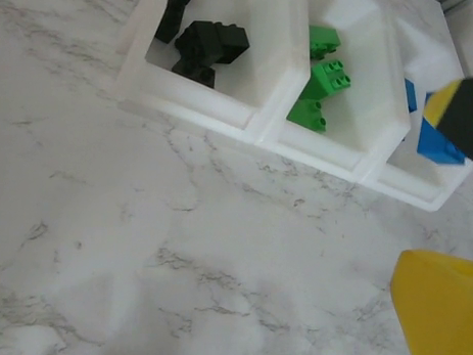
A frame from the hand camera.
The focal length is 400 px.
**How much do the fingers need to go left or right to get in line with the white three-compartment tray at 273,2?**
Right 6.7 cm.

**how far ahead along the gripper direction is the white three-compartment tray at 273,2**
Approx. 29.1 cm.

